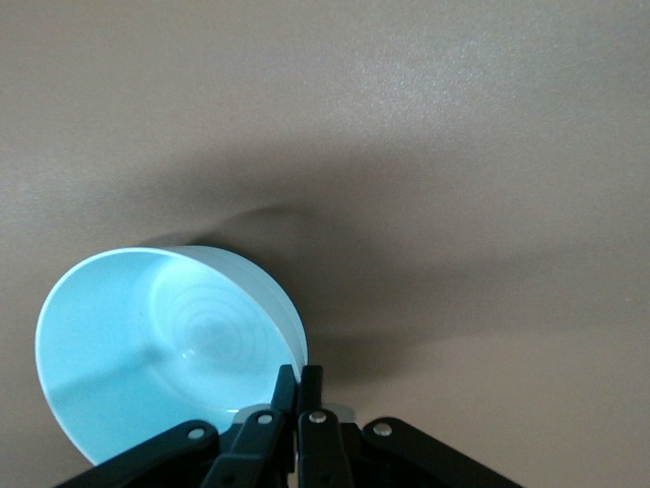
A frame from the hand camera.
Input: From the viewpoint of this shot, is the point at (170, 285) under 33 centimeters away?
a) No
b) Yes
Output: b
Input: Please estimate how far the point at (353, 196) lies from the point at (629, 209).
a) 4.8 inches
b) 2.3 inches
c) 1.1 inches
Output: a
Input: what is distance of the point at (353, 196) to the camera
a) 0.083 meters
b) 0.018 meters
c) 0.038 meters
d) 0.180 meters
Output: d
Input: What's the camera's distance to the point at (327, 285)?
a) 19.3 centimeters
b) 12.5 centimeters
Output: a
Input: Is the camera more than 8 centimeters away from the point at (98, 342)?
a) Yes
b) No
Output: a
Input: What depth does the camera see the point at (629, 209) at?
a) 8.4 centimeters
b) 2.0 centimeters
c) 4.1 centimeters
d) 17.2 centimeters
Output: d
